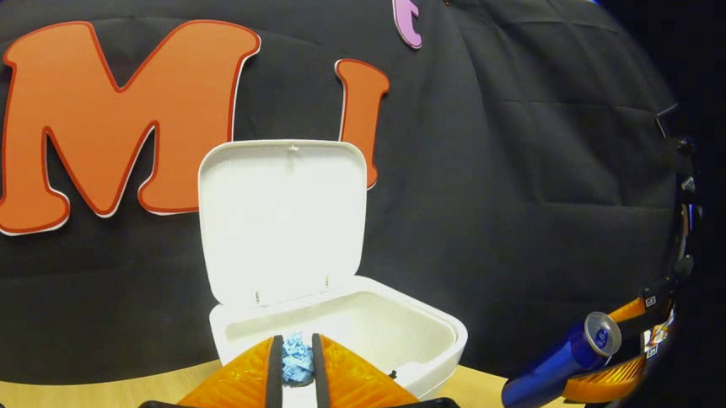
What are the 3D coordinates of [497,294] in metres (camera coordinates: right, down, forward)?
(0.372, 0.253, 0.617)

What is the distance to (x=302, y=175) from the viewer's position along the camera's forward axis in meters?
0.258

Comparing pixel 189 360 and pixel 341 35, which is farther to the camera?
pixel 341 35

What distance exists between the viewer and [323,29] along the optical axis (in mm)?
393

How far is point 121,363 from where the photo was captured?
214mm

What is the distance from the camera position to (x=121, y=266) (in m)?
0.218

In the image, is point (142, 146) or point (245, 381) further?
point (142, 146)

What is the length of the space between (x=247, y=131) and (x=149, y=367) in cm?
45.9

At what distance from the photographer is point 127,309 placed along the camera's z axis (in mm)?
226

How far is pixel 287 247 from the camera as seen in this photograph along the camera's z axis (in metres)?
0.263

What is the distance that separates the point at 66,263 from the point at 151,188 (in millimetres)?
158

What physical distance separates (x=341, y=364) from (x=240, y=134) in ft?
1.054

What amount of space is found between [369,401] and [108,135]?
13.37 inches

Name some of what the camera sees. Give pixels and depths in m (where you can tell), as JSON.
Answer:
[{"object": "white garbage bin", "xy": [432, 346]}, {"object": "small blue crumpled paper", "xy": [297, 358], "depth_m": 0.109}]

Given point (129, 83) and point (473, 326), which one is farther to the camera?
point (473, 326)

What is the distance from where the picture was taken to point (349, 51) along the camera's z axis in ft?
1.468

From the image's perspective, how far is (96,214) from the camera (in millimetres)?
189

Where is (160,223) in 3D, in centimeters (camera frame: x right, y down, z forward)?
(-23.7, 2.4, 25.4)
